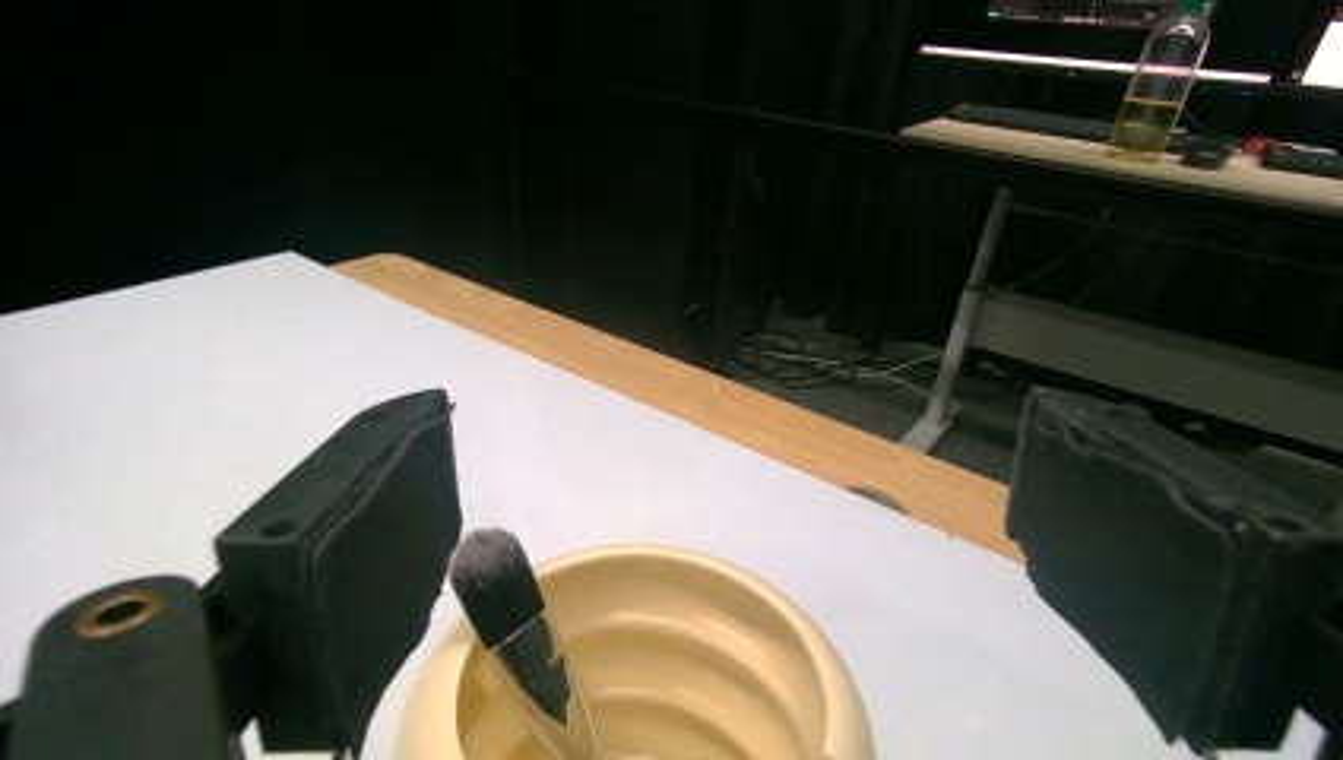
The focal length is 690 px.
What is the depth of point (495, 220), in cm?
153.9
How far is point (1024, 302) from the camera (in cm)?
154.3
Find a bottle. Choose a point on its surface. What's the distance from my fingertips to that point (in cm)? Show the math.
Where the fingertips would meet: pixel (724, 419), depth ≈ 11.2 cm
Bottle: pixel (1183, 36), depth ≈ 97.9 cm
Forward = object depth - fingertip depth = 97.9 - 11.2 = 86.7 cm
Right of the fingertips ≈ 72.6 cm
Down from the fingertips ≈ -49.8 cm
Distance = sqrt(forward^2 + right^2 + down^2) = sqrt(86.7^2 + 72.6^2 + (-49.8)^2) = 123.6 cm
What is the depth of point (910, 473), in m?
0.428
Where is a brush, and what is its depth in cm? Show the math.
Location: (492, 577)
Opposite edges: (494, 662), (555, 635)
Size in the image = sqrt((555 - 494)^2 + (662 - 635)^2) = 67 px
Physical size ≈ 1.5 cm
Distance = focal length * physical size / size in the image = 690 * 1.5 / 67 = 15.4 cm
